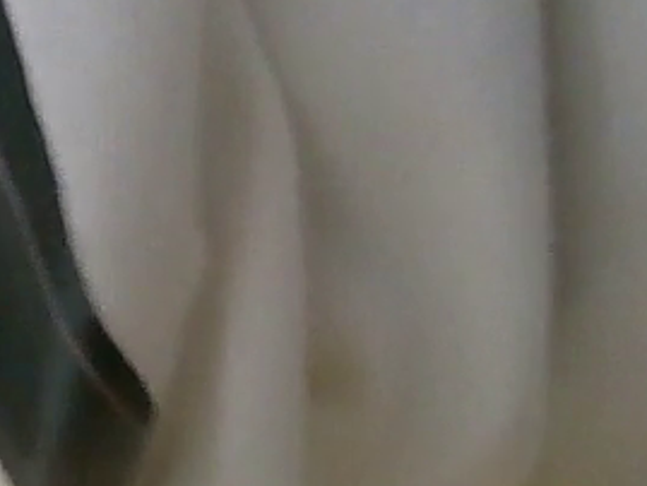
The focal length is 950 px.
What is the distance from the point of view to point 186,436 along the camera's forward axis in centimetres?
7.3

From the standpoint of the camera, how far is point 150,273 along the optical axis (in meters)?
0.07

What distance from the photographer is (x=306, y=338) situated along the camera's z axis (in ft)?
0.25

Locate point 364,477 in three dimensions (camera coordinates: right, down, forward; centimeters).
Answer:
(0.3, 1.9, 7.9)

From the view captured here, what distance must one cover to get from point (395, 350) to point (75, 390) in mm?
26

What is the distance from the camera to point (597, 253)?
8.0 cm

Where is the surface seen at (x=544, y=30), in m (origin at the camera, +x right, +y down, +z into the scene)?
(0.017, -0.017, 0.077)

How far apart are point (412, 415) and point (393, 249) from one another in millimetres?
14

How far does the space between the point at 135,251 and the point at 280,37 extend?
0.77 inches

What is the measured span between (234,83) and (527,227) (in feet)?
0.08

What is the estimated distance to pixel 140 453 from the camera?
2.95 inches

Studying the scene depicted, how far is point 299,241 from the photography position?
0.239 ft

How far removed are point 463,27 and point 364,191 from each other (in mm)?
14

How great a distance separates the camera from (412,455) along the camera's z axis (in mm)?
78

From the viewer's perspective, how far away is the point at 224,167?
71mm

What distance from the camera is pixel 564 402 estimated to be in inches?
3.33

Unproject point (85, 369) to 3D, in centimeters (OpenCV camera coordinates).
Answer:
(-1.8, 1.0, 7.1)

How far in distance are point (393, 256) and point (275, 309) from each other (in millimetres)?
10
